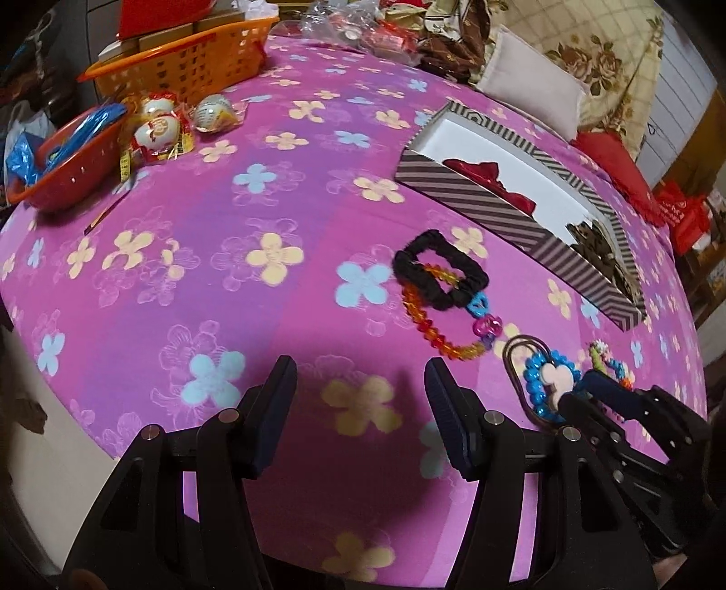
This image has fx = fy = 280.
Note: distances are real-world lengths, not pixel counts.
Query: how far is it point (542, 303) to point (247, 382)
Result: 23.4cm
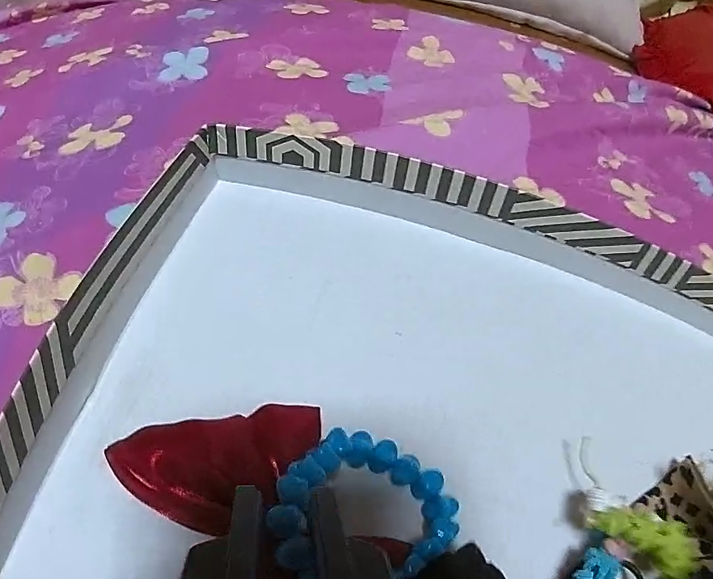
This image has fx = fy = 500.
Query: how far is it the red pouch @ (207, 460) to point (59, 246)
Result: 14.7cm
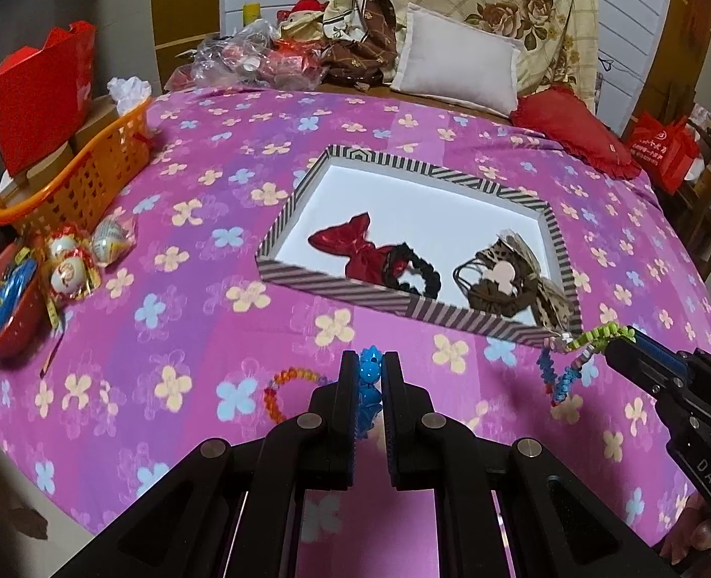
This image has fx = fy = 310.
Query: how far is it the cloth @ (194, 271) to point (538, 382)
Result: 36.7cm
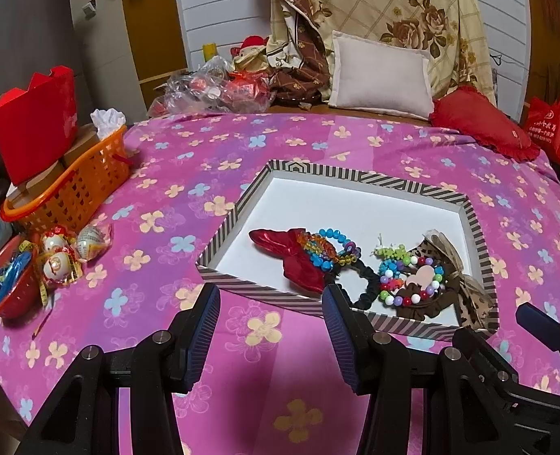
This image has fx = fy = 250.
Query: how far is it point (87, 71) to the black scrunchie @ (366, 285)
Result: 183.3cm
